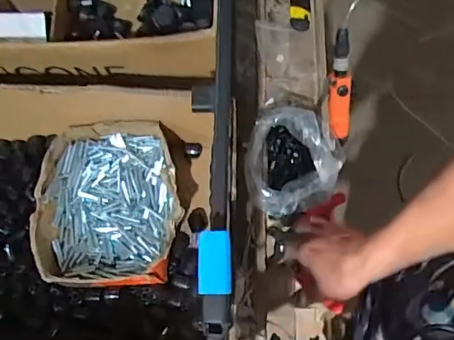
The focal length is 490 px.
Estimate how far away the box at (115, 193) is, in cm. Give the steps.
Edges: (106, 121), (106, 286)
Physical size: about 20.0 cm
Apparent size = 286 - 121 = 165 px
Distance from the camera = focal length * physical size / apparent size = 490 * 20.0 / 165 = 59.4 cm
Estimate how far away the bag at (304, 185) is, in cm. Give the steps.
Edges: (288, 104), (287, 215)
Physical size: about 17.8 cm
Apparent size = sqrt((288 - 287)^2 + (215 - 104)^2) = 111 px
Distance from the camera = focal length * physical size / apparent size = 490 * 17.8 / 111 = 78.6 cm
